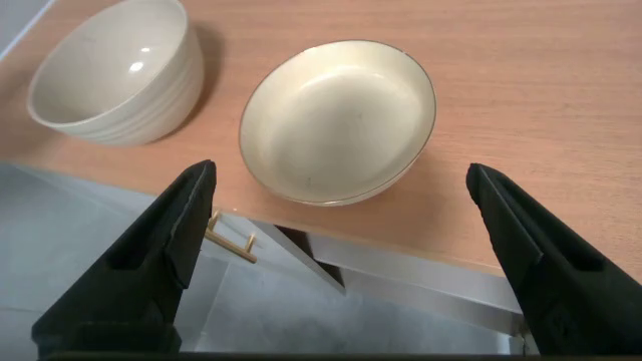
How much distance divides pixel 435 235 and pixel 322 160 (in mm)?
106

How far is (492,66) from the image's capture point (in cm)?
28.6

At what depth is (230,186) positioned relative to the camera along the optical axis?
11.10 inches

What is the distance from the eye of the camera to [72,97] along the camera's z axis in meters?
0.32

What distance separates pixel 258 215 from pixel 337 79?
14.2 centimetres

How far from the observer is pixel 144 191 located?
30.2 cm

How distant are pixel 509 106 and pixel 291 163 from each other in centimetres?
18.0

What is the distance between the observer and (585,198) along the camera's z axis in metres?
0.21

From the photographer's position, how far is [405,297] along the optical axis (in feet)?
2.65

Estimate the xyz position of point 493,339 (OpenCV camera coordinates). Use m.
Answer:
(0.420, 0.385, 0.793)

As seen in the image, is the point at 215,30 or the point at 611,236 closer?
the point at 611,236

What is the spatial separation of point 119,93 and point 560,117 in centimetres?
40.9

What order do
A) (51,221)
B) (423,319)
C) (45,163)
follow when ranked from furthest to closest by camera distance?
(423,319) > (51,221) > (45,163)

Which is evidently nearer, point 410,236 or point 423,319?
point 410,236

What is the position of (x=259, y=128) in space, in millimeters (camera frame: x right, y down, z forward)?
(-53, -46, 287)

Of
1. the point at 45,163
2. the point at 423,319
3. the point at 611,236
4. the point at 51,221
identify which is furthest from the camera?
the point at 423,319

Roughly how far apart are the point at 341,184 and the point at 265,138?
0.08m

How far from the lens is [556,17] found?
0.30 meters

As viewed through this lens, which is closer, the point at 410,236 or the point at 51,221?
the point at 410,236

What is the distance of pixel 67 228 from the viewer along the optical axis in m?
0.57

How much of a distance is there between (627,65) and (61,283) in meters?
0.82

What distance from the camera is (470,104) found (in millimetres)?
269

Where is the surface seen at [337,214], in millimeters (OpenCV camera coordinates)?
(13, 24, 243)
